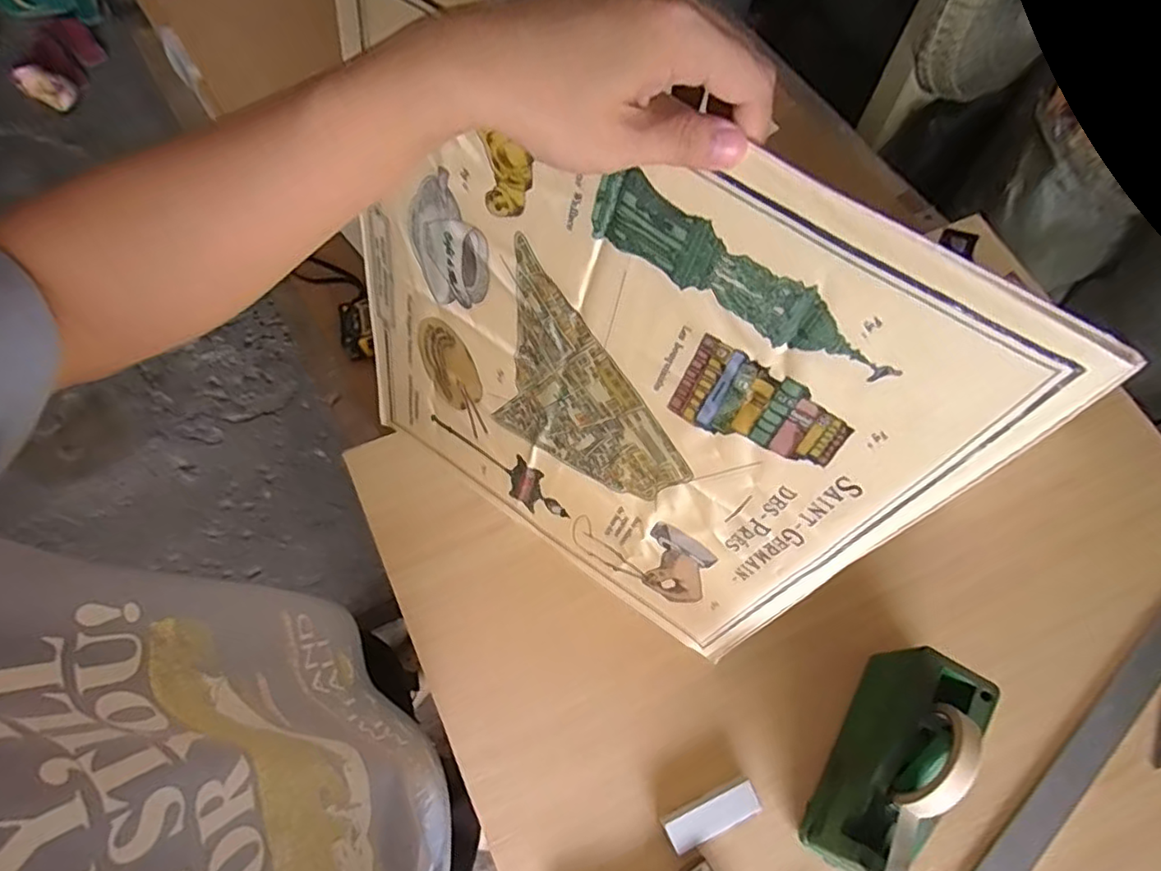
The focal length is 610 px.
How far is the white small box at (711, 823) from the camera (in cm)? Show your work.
Opposite edges: (668, 841), (757, 793)
True span ≈ 9.4 cm
Apparent span = sqrt((757 - 668)^2 + (841 - 793)^2) = 101 px
Depth = focal length * true span / apparent span = 610 * 9.4 / 101 = 56.8 cm
